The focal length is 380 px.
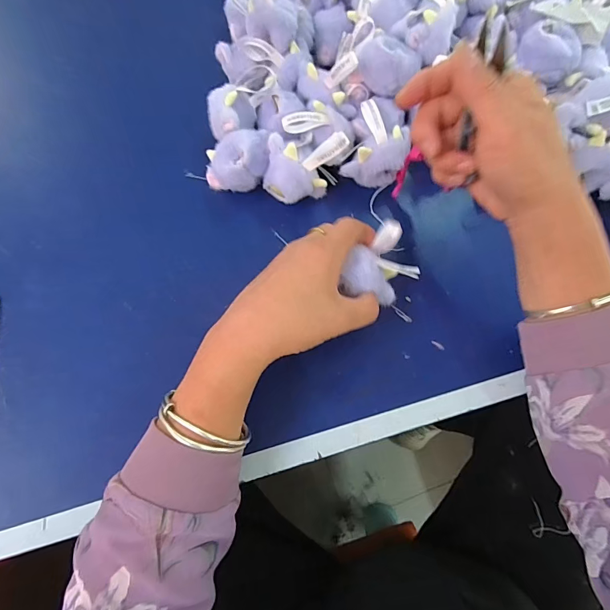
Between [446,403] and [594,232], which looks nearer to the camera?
[594,232]

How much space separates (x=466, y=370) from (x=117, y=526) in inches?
11.22

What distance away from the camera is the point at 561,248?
258mm

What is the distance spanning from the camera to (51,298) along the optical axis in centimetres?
34.2

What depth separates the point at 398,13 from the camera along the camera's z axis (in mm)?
372

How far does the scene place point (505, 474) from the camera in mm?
406

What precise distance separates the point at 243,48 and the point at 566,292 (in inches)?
15.14

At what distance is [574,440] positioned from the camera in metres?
0.281

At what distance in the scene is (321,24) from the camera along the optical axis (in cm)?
41.5

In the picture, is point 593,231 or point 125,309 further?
point 125,309

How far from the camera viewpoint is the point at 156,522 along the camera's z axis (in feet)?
0.759

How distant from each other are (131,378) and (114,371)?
16 millimetres

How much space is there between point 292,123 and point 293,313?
0.201 m

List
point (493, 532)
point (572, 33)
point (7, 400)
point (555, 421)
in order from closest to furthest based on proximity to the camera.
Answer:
point (555, 421), point (7, 400), point (572, 33), point (493, 532)

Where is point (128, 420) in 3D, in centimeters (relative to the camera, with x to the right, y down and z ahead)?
(-14.7, 9.6, 31.5)

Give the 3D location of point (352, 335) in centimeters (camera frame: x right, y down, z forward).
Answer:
(4.2, 2.7, 33.9)

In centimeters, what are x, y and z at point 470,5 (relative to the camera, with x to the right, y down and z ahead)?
(17.4, -31.4, 39.6)

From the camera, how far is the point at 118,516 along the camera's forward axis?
24.0cm

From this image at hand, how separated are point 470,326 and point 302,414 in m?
0.170

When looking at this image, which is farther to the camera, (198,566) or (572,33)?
(572,33)

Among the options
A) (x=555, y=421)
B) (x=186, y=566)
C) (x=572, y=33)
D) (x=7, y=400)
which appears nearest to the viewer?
(x=186, y=566)

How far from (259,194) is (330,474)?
0.624 m

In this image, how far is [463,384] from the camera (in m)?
0.325
